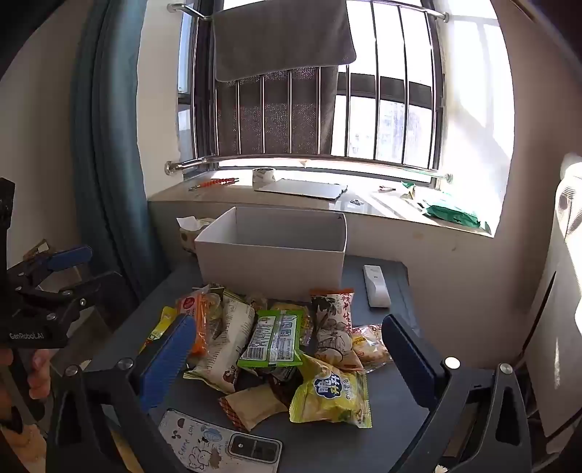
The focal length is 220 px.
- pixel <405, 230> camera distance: 53.0 centimetres
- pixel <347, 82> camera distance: 70.9 centimetres
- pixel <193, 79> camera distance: 79.4 centimetres
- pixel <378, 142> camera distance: 81.2 centimetres
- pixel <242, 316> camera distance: 34.5 centimetres
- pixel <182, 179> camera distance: 96.8 centimetres
